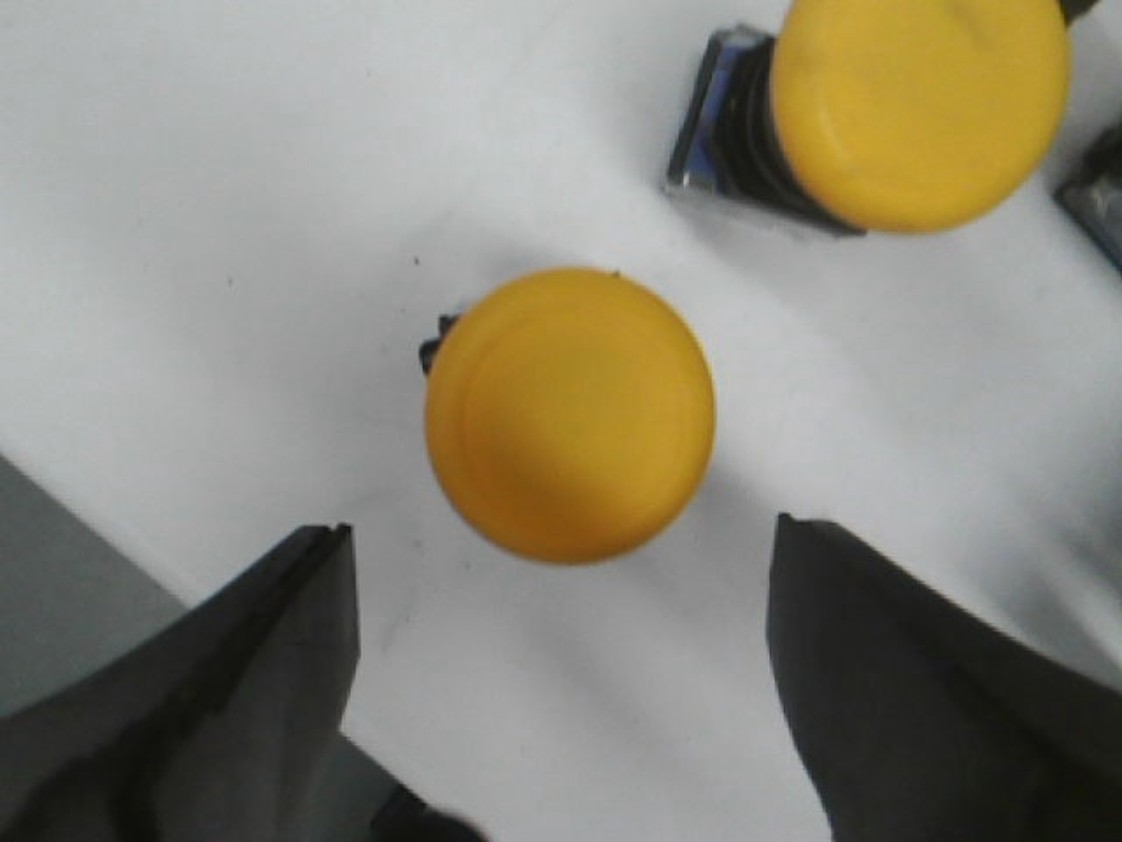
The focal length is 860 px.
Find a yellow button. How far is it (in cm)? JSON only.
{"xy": [570, 404], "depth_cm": 10.9}
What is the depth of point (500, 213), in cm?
17.9
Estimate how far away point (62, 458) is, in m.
0.178
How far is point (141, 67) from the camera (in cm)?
17.0
